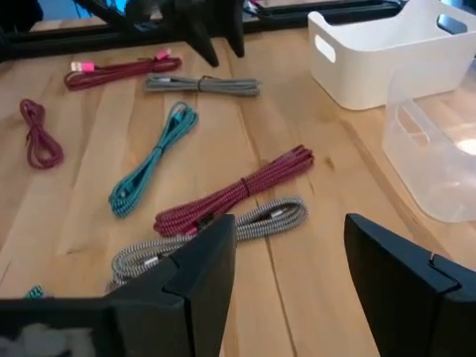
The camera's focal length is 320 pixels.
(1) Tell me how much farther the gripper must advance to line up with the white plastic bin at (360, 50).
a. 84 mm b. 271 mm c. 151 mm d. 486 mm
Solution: b. 271 mm
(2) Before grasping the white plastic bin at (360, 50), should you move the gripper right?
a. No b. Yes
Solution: b. Yes
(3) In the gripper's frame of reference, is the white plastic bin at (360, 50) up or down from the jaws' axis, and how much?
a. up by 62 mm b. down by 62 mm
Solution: a. up by 62 mm
